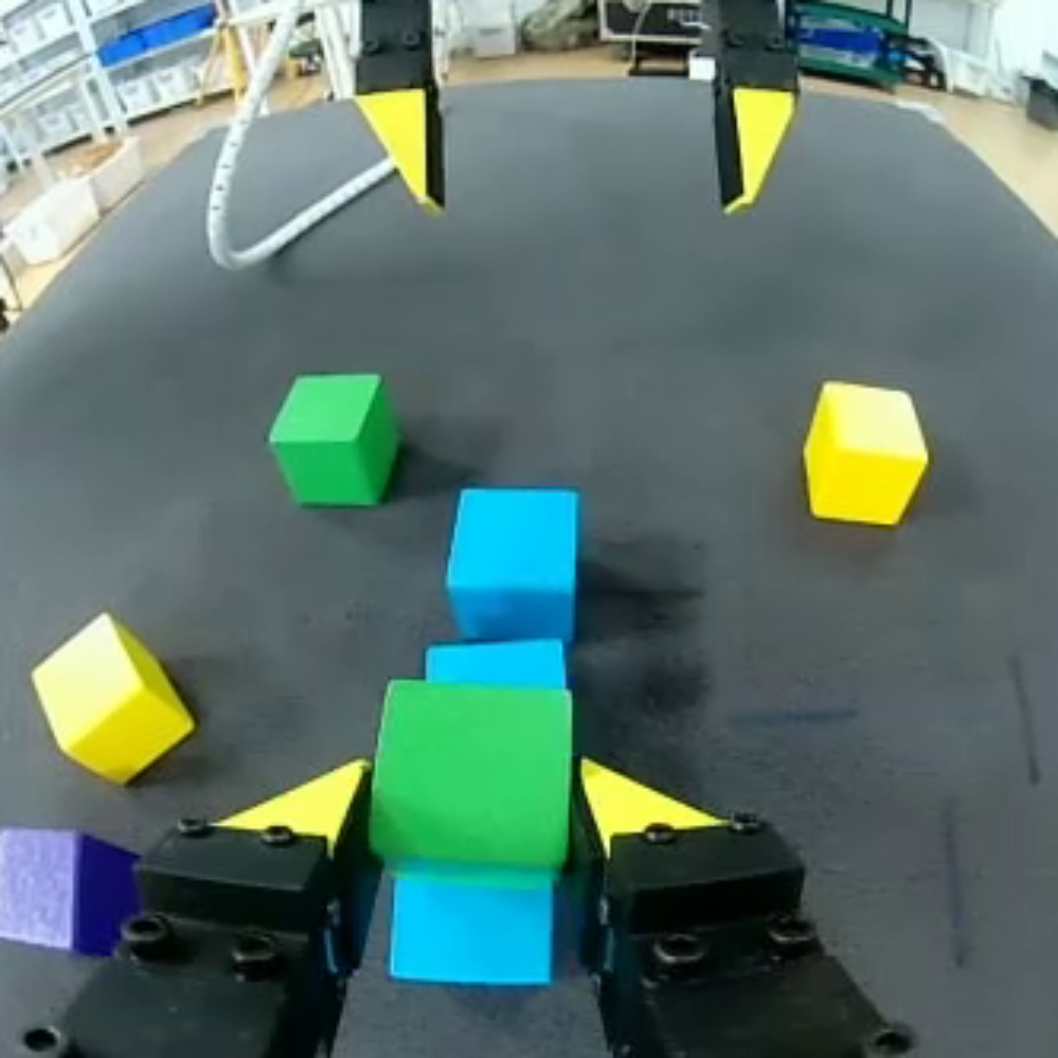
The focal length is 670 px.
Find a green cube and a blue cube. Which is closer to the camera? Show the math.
Green cube: pixel (468, 757), depth ≈ 10.0 cm
Blue cube: pixel (513, 573), depth ≈ 15.7 cm
Compare the depths: 10.0 < 15.7
Closer to the camera: green cube
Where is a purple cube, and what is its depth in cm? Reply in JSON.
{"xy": [61, 881], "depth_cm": 11.5}
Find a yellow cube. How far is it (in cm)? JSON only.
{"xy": [115, 710], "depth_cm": 14.5}
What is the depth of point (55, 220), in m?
2.219
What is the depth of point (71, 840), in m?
0.121
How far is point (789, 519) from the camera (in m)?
0.191
